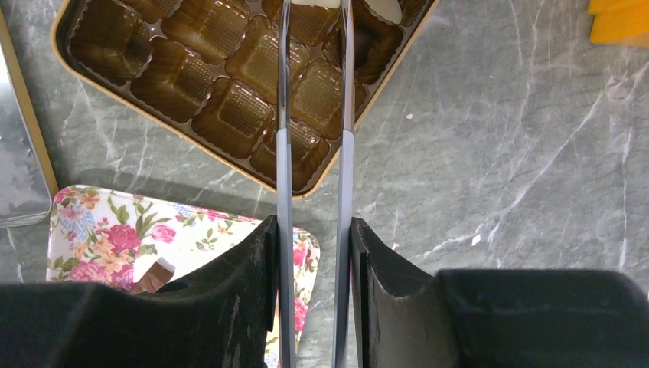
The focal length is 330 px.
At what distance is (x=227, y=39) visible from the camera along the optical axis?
240 mm

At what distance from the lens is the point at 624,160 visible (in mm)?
305

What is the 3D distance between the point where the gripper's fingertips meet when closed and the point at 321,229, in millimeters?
147

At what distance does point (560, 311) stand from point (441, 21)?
27.6 centimetres

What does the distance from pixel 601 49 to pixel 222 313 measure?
35.6 centimetres

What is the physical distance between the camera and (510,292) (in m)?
0.034

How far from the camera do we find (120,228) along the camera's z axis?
0.275m

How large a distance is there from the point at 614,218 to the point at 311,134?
30.4 cm

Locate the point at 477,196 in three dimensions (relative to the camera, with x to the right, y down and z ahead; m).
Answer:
(0.134, 0.013, 0.300)

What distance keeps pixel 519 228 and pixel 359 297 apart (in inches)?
10.38

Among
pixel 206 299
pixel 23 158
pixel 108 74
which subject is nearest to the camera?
pixel 206 299

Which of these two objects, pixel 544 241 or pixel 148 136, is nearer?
pixel 148 136

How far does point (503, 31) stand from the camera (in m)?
0.267

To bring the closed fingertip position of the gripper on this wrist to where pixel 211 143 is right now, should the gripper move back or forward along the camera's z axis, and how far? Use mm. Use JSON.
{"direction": "forward", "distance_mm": 67}

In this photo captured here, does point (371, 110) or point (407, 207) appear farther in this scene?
point (407, 207)

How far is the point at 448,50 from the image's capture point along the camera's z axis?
267mm

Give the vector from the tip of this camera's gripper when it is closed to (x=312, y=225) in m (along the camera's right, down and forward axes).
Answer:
(-0.010, 0.019, 0.143)

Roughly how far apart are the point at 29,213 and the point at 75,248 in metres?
0.042

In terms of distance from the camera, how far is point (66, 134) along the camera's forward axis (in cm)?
25.7

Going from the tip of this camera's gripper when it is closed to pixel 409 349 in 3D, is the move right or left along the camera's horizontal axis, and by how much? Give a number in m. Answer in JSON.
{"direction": "right", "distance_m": 0.019}

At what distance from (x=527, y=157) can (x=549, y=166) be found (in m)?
0.024

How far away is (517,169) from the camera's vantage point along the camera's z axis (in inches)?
11.70

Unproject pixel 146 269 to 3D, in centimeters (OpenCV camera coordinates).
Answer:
(-15.9, 7.5, 28.5)

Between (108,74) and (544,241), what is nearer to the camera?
(108,74)

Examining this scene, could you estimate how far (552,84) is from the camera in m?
0.281

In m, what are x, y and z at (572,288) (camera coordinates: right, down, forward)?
(0.025, 0.011, 0.034)

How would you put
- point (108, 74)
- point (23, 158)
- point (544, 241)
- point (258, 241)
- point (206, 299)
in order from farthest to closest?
point (544, 241) → point (23, 158) → point (108, 74) → point (258, 241) → point (206, 299)
